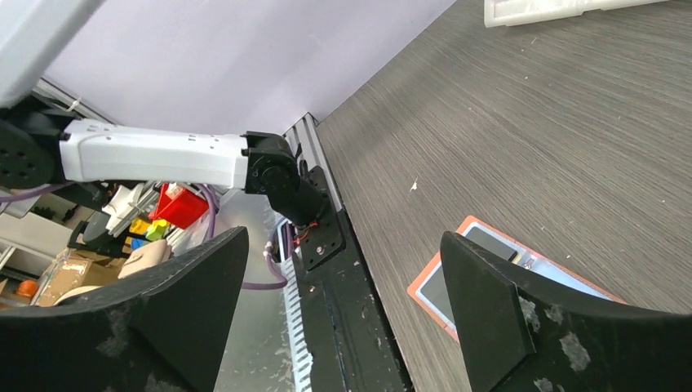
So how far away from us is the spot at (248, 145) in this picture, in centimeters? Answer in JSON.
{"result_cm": 46.7}
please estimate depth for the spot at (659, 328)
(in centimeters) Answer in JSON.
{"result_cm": 4.5}
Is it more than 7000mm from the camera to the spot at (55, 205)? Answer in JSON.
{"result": false}
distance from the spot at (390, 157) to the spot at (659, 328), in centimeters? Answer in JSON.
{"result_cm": 47.5}
